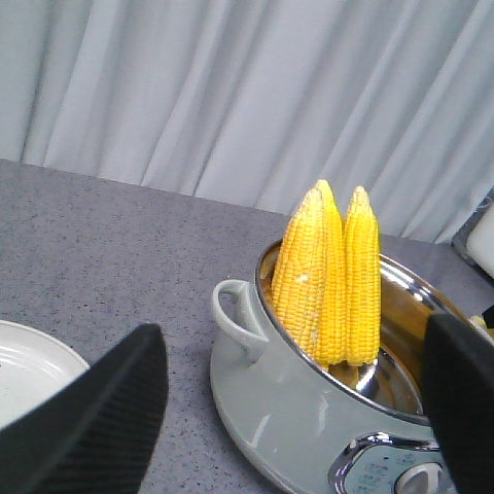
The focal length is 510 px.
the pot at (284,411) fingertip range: 27.9 cm.
